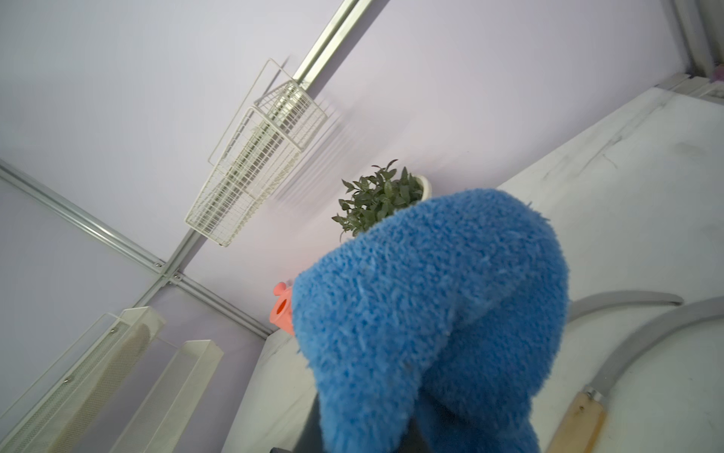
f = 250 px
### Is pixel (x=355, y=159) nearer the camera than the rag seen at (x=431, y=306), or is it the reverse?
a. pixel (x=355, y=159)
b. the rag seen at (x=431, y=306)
b

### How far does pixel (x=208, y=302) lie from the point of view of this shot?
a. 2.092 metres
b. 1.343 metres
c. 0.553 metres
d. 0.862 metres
d

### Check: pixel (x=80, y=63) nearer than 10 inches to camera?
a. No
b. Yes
a

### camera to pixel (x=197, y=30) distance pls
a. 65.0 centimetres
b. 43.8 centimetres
b

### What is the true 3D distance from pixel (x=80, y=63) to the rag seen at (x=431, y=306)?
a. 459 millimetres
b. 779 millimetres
b

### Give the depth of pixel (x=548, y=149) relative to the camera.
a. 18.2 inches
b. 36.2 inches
a

